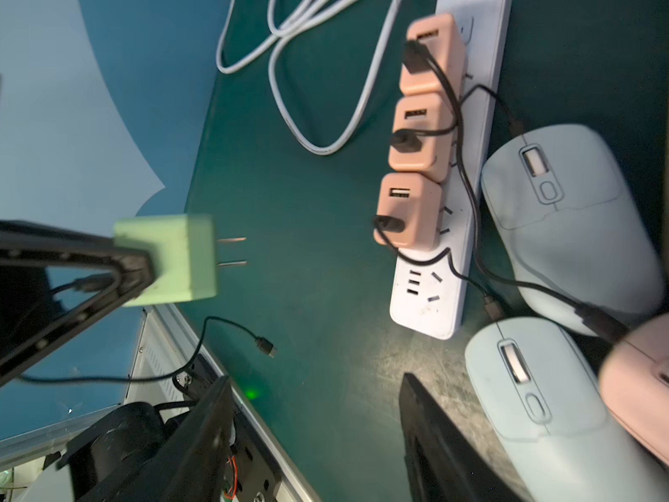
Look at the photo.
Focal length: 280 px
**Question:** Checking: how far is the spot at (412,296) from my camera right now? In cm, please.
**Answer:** Approximately 20.8 centimeters.

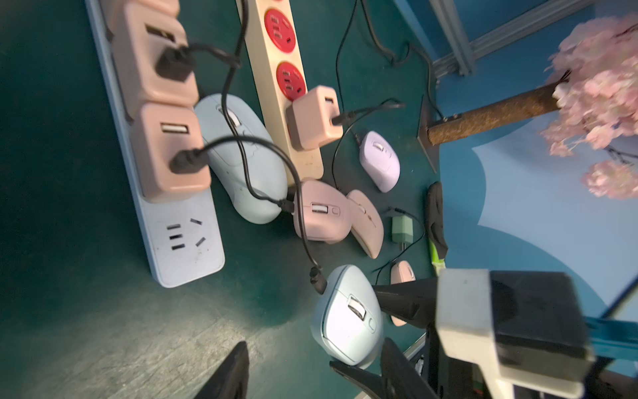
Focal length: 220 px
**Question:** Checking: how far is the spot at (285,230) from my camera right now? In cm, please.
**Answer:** Approximately 24.2 centimeters.

